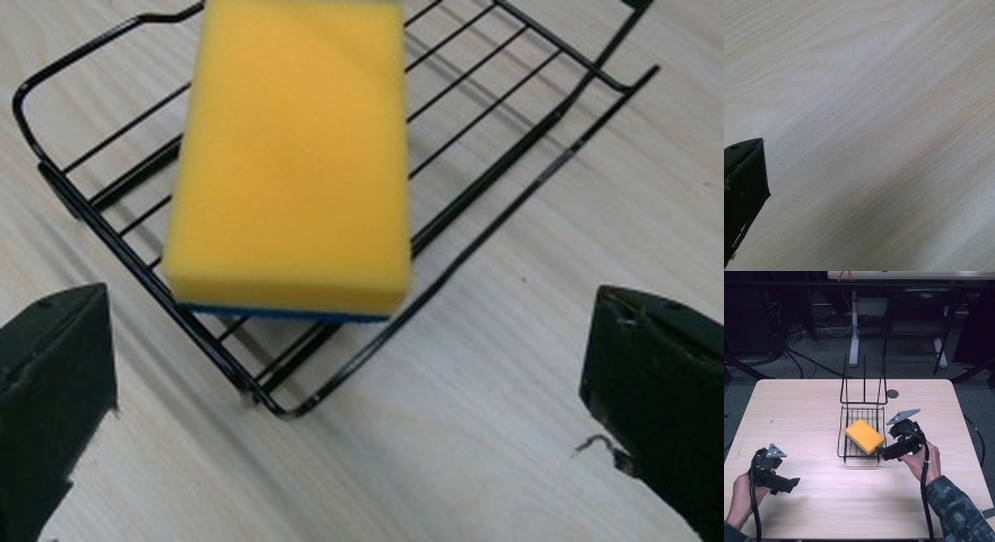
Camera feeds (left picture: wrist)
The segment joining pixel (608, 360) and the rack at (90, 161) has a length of 0.222 m.
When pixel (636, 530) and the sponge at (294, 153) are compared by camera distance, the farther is pixel (636, 530).
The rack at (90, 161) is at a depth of 0.233 m.
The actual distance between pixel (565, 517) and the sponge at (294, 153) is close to 0.155 m.
